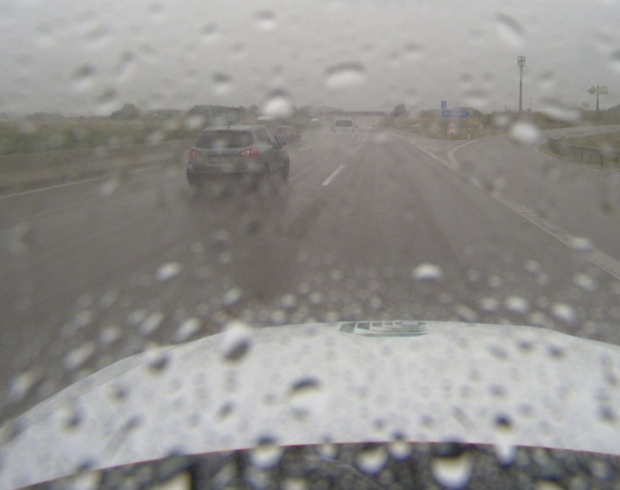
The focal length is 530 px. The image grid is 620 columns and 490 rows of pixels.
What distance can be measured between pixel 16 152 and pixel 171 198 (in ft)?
25.4

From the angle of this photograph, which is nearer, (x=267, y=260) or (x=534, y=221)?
(x=267, y=260)

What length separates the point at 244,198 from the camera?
10279 mm

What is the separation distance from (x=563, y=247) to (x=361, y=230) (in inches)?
107

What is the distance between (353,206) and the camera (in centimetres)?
953

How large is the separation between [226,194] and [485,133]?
5022 cm

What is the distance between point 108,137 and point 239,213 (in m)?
12.4

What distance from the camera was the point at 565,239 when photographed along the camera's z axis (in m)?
6.55

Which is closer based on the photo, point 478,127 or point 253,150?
point 253,150

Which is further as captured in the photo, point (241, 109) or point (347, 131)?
point (347, 131)

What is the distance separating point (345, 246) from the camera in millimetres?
6752

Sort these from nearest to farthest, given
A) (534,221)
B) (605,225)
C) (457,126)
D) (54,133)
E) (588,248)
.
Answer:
1. (588,248)
2. (605,225)
3. (534,221)
4. (54,133)
5. (457,126)

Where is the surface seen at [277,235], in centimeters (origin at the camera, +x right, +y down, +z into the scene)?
(-42, -15, 747)

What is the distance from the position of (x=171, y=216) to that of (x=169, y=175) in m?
0.75

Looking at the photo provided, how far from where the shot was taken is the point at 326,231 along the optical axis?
24.8ft

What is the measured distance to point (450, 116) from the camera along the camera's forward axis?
55.3 m

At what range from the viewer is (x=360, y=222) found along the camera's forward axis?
8.23 m

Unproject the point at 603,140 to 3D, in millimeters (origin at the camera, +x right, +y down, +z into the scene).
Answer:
(23402, -7752, 38956)

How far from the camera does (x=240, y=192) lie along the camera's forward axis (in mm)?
10343

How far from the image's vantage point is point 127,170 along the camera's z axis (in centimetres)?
1000

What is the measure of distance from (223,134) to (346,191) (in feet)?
10.8

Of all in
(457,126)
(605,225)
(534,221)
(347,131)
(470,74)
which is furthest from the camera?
(470,74)

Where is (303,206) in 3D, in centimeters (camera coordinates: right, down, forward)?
(-8, -72, 1004)
